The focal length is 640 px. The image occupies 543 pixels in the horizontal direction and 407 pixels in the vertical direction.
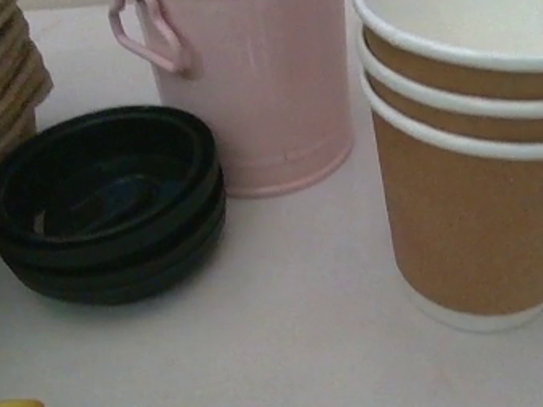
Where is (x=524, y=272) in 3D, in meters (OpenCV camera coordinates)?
(0.081, 0.022, 0.195)

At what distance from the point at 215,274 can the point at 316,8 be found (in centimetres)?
11.4

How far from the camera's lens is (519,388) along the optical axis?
0.203 meters

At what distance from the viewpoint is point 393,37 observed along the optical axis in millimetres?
155

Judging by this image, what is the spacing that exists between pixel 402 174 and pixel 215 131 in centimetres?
11.1

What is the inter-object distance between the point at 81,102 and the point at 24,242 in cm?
16.8

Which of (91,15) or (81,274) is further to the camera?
(91,15)

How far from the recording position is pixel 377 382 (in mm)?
213

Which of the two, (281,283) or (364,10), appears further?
(281,283)

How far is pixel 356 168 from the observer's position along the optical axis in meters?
0.303

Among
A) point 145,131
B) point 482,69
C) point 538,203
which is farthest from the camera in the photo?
point 145,131

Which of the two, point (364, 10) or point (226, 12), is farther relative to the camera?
point (226, 12)

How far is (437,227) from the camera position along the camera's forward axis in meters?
0.191

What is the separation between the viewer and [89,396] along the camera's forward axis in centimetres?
22.6

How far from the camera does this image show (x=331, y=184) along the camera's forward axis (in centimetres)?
29.7

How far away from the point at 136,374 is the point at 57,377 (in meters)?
0.028

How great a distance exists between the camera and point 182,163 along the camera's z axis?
27.6 centimetres

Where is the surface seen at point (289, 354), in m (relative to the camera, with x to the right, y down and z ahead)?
(0.007, 0.054, 0.227)

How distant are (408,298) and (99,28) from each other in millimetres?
319

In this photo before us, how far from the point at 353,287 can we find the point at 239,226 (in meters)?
0.063

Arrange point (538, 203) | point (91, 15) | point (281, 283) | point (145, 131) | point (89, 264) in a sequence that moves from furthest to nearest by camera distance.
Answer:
1. point (91, 15)
2. point (145, 131)
3. point (281, 283)
4. point (89, 264)
5. point (538, 203)

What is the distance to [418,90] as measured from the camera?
15.8cm

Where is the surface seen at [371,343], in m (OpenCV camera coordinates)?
(0.036, 0.051, 0.226)
